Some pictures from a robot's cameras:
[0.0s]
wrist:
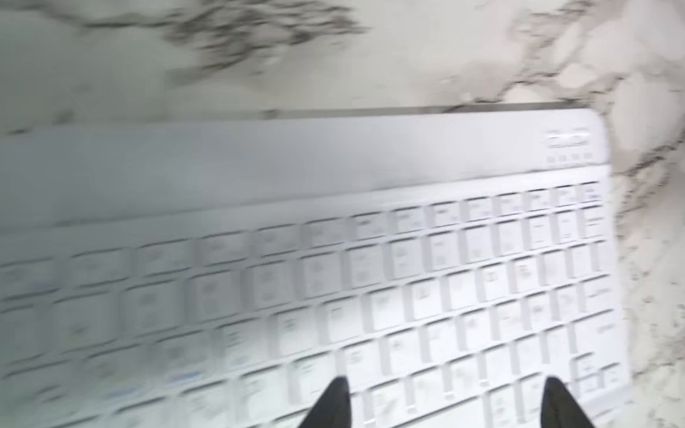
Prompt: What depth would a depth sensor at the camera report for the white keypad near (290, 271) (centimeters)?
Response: It's about 15.4 centimetres away.

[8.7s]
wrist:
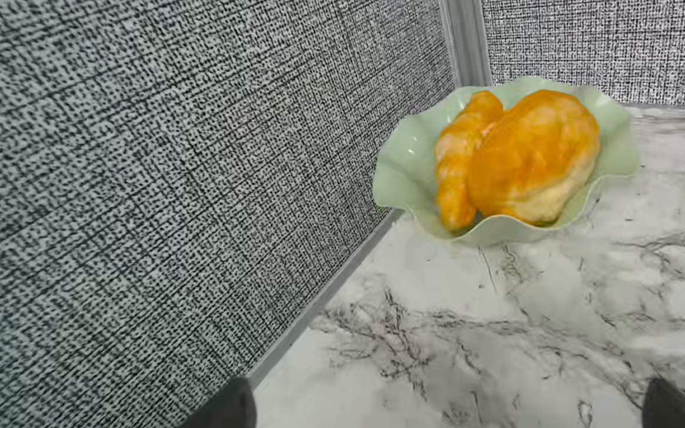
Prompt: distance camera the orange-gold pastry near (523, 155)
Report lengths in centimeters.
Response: That's 24.4 centimetres.

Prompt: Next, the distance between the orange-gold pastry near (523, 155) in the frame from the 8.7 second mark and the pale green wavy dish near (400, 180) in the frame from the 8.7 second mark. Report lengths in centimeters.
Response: approx 11.7 centimetres

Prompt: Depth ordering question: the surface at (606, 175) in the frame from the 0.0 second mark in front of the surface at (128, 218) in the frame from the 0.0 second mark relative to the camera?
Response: No.

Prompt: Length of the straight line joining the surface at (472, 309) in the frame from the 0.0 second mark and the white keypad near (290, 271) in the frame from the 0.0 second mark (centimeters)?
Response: That's roughly 7.8 centimetres.

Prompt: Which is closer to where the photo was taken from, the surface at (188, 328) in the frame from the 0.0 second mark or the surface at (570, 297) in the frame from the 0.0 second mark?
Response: The surface at (188, 328) in the frame from the 0.0 second mark is closer.

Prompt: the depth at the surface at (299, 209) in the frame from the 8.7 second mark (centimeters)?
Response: I'd estimate 39.9 centimetres.

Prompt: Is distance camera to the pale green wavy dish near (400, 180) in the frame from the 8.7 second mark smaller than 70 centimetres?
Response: Yes.

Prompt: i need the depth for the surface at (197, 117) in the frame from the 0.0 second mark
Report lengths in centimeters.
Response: 14.7 centimetres, roughly.

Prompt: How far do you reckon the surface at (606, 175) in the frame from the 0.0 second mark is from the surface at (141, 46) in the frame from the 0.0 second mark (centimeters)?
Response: 20.5 centimetres

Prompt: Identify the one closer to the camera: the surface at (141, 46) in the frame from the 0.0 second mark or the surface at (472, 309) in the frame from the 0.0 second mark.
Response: The surface at (141, 46) in the frame from the 0.0 second mark is closer.

